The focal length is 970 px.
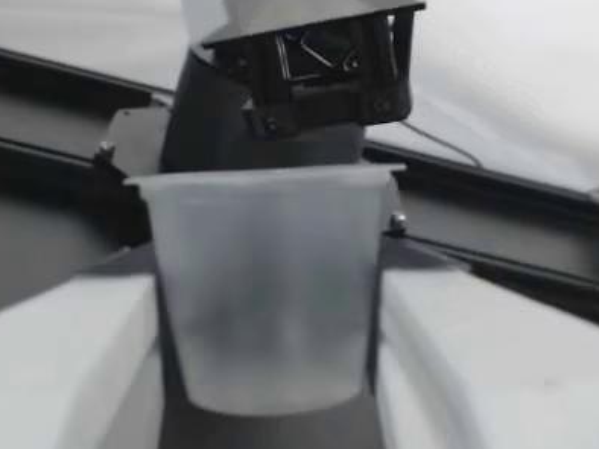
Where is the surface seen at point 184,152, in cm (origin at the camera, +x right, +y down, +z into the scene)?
(-6.9, -4.3, 58.0)

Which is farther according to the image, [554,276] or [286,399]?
[554,276]

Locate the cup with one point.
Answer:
(268, 291)

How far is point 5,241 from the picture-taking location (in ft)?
1.684

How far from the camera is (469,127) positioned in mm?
883

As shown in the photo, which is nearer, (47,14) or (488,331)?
(488,331)

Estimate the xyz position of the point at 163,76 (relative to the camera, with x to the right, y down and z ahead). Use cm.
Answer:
(-11.8, -12.9, 84.1)

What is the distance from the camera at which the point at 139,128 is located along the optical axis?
0.633m

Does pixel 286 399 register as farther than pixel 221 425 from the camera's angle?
No

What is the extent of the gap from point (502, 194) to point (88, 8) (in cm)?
41.2

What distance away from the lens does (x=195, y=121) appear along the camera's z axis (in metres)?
0.571

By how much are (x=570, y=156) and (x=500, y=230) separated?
185 millimetres

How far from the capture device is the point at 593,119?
84.2 centimetres

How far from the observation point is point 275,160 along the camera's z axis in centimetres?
54.5

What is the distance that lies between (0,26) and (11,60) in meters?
0.137

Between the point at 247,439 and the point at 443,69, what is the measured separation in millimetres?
533

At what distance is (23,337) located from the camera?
79mm

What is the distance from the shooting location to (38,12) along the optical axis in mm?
874
